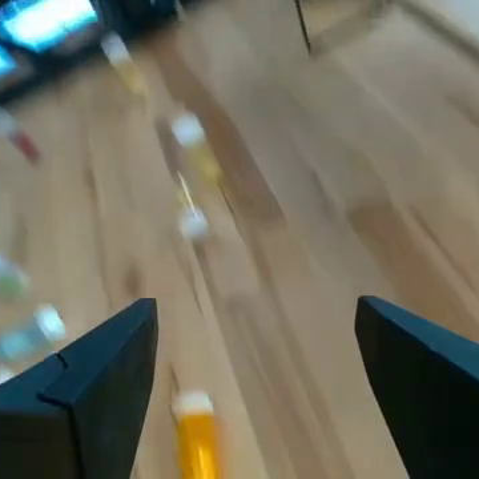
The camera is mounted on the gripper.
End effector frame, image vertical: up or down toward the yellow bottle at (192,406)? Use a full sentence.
Judging by the wrist camera, the tool tip reaches alignment with the yellow bottle at (192,406) by moving down.
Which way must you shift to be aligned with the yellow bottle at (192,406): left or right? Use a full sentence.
Measured against the claw, the yellow bottle at (192,406) lies left.
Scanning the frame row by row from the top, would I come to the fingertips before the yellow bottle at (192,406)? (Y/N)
Y.
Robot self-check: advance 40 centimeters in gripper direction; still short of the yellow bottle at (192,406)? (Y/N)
N
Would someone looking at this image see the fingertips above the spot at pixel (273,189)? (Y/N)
N.
